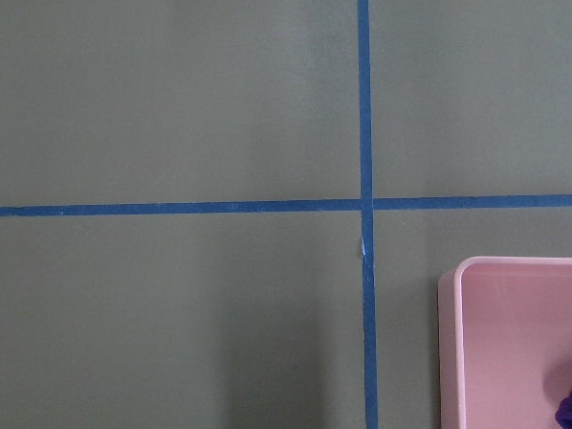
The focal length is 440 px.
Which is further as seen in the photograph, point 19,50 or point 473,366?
point 19,50

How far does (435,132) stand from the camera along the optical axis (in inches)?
15.31

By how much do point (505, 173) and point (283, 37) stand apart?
0.236 metres

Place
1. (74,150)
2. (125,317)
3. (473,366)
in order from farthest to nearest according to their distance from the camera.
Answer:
(74,150)
(125,317)
(473,366)

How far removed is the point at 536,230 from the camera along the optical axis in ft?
1.206

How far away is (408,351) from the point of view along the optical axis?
37.0cm

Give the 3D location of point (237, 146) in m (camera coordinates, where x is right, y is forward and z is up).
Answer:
(-0.045, 0.413, 0.064)

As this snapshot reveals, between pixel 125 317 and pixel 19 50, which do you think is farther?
pixel 19 50

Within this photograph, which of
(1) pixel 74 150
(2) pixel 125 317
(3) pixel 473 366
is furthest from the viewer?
(1) pixel 74 150

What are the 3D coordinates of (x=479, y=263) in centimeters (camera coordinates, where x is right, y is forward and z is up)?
(12.4, 28.3, -3.2)

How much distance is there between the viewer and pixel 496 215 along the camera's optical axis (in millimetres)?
373

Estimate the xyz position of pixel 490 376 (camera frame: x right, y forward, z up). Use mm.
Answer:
(165, 357, -131)

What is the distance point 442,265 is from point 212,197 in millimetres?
212

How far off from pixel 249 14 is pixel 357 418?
1.248 feet

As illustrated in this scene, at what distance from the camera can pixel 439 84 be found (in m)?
0.394

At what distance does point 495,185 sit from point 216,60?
280 millimetres

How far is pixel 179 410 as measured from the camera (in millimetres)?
391

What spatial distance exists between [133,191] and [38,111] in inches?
5.34

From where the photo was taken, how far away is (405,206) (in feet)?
1.263

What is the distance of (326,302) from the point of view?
0.385 metres

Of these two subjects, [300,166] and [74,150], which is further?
[74,150]

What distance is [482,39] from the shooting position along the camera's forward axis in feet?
1.289

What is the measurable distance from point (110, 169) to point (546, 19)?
423 millimetres
